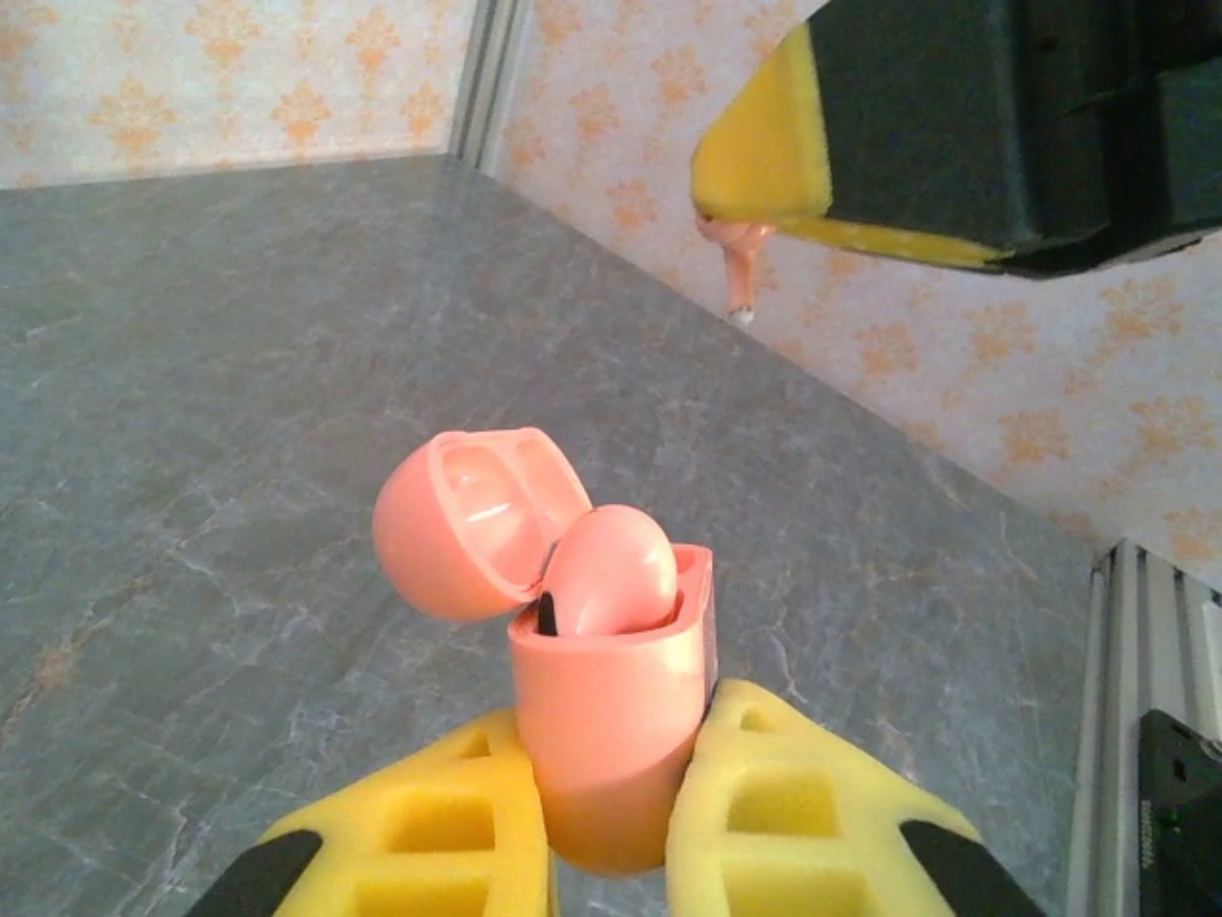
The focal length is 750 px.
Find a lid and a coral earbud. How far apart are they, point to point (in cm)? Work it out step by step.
Lid: pixel (478, 568), depth ≈ 7.6 cm
Coral earbud: pixel (613, 574), depth ≈ 8.1 cm
Offset across the image ≈ 1.4 cm
Depth offset = 8.1 − 7.6 = 0.5 cm
Total distance = √(offset across the image² + depth offset²) = √(1.4² + 0.5²) = 1.5 cm
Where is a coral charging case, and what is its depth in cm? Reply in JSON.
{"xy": [604, 717], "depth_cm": 7.3}
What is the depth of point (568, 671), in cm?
7.3
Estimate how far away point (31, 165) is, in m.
0.49
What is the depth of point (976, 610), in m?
0.47
